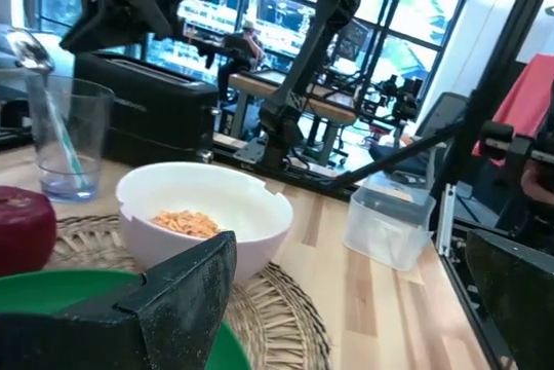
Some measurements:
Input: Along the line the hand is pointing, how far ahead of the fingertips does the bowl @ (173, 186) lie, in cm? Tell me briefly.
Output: Approx. 29.3 centimetres.
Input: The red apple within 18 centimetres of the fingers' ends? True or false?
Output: false
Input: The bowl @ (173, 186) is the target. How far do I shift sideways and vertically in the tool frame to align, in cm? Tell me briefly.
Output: It's 19.7 centimetres to the left and 8.3 centimetres down.
